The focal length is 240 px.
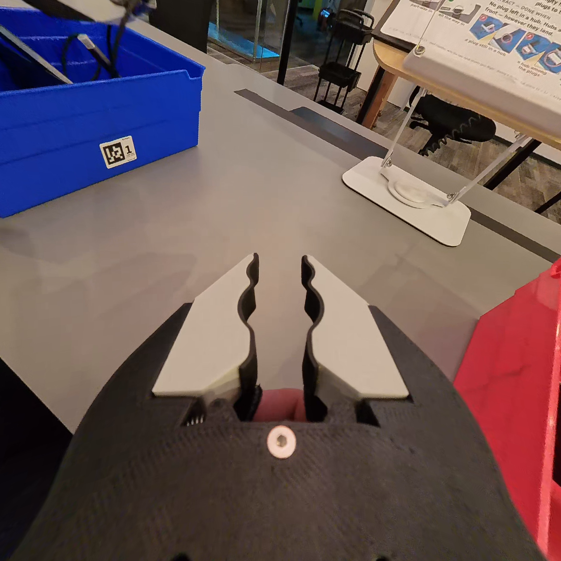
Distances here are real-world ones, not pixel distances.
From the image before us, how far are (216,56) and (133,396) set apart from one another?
3990mm

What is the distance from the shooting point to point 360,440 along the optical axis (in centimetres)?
5.0

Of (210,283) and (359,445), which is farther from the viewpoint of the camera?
(210,283)

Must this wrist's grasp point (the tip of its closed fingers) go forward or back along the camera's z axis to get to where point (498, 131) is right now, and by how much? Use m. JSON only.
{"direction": "forward", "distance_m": 3.092}

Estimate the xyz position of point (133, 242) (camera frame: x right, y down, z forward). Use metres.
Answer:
(-0.158, -0.041, 0.253)

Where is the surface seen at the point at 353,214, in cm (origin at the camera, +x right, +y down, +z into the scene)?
(11.4, -10.3, 37.0)

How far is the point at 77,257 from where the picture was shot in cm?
22.8

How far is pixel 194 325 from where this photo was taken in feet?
0.273

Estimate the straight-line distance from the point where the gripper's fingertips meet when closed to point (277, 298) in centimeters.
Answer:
10.5

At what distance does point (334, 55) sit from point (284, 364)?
5.496 metres

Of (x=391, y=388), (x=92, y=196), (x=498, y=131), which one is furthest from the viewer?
(x=498, y=131)

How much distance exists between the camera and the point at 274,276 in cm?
26.7

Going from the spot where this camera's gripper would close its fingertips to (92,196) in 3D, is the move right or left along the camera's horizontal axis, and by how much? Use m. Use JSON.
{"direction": "left", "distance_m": 0.223}

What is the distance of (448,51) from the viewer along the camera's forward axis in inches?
11.45

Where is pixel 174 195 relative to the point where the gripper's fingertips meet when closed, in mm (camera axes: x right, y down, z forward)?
(-139, -96, 156)

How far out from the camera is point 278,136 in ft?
1.547

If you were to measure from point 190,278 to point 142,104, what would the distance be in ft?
0.697

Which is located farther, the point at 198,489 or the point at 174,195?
the point at 174,195

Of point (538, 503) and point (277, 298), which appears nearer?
point (538, 503)

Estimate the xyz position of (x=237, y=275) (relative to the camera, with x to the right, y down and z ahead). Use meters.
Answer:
(-0.020, -0.002, 0.111)

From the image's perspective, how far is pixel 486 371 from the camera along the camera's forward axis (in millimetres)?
200

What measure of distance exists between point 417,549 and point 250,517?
0.027 m

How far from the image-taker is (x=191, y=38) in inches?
35.17

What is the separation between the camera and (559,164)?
319.0cm

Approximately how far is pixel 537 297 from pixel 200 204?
1.208ft

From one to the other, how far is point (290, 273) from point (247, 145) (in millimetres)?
287

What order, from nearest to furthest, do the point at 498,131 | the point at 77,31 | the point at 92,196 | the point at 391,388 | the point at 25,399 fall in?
the point at 391,388 → the point at 25,399 → the point at 92,196 → the point at 77,31 → the point at 498,131
